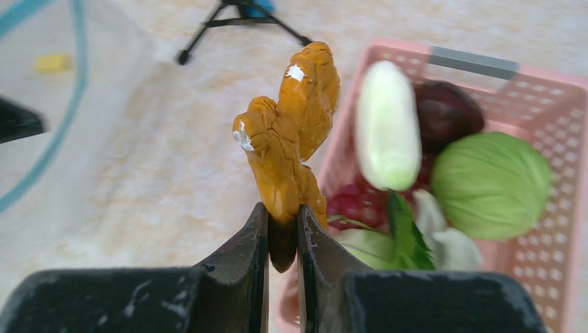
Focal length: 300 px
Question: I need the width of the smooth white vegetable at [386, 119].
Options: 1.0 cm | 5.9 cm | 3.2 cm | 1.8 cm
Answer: 5.9 cm

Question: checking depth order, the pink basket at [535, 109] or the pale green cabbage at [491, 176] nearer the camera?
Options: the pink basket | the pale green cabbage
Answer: the pale green cabbage

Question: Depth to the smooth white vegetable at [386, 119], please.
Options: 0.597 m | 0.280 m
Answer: 0.280 m

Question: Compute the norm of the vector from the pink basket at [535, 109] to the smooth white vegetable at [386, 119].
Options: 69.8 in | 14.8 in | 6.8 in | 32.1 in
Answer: 6.8 in

